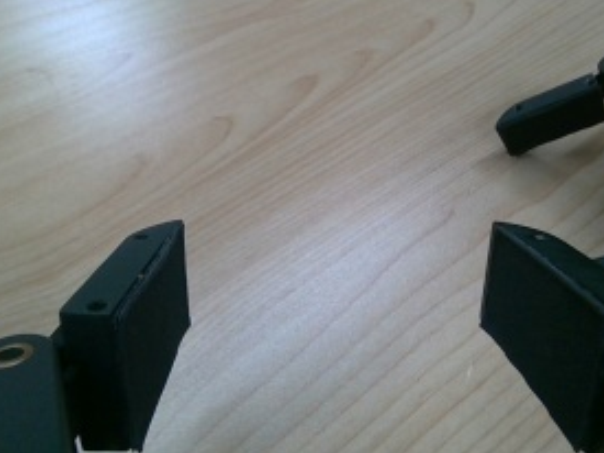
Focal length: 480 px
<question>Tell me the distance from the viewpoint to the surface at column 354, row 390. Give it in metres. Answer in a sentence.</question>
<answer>Along the camera's viewing axis, the surface at column 354, row 390 is 0.156 m out.</answer>
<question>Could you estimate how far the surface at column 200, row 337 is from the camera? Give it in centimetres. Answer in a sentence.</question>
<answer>In camera coordinates, the surface at column 200, row 337 has a depth of 16.1 cm.</answer>
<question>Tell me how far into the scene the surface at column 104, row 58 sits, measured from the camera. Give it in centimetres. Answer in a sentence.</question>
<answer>In camera coordinates, the surface at column 104, row 58 has a depth of 22.9 cm.</answer>
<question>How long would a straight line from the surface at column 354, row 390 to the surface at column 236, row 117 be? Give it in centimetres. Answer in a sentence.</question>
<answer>The distance of the surface at column 354, row 390 from the surface at column 236, row 117 is about 12.8 cm.</answer>
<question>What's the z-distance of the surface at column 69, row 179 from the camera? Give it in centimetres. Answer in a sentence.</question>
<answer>In camera coordinates, the surface at column 69, row 179 has a depth of 19.0 cm.</answer>
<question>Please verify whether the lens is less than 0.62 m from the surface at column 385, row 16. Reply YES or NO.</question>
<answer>YES</answer>
